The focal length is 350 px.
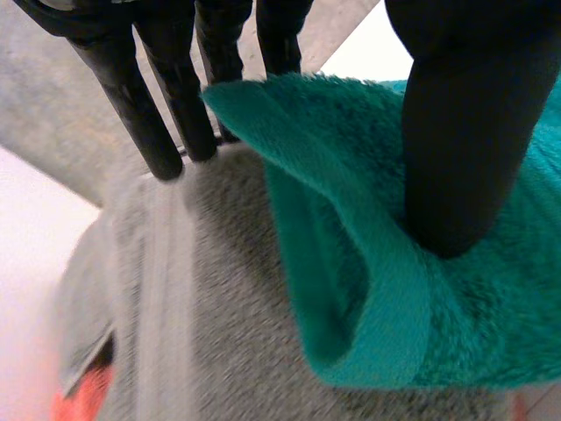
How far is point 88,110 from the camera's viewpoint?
0.522 meters

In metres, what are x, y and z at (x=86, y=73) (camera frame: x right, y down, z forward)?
(-0.288, -0.207, 0.504)

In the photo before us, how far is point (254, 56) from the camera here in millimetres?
567

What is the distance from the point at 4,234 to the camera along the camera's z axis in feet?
1.343

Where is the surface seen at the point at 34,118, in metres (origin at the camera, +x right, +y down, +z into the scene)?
(-0.365, -0.140, 0.505)

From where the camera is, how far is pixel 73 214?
0.509 metres

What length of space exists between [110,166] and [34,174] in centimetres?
10.3

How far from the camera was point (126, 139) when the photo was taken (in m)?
0.552

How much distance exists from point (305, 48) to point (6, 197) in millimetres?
499

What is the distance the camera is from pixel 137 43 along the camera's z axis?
0.505m

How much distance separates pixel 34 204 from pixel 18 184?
0.120ft

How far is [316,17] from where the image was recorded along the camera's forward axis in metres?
0.575

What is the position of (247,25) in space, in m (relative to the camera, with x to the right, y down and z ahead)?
(-0.054, -0.300, 0.546)

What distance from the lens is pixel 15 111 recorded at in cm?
49.5

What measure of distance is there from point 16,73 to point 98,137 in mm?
129

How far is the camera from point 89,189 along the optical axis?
0.562 metres
